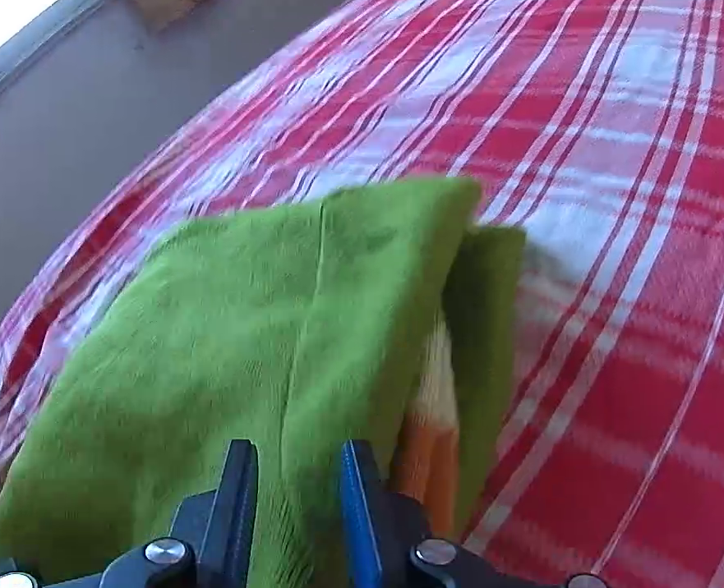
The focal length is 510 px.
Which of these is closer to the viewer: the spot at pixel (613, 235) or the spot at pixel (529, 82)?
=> The spot at pixel (613, 235).
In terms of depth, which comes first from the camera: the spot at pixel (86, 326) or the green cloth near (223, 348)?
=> The green cloth near (223, 348).
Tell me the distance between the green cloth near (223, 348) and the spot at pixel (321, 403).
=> 0.06 metres.
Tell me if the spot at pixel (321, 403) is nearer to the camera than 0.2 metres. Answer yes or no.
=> Yes.
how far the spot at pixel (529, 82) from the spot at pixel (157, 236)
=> 0.32 metres.
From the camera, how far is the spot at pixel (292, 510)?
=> 0.12 metres.
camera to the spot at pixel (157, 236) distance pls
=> 0.40 metres.
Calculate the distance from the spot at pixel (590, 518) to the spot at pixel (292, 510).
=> 0.08 metres.
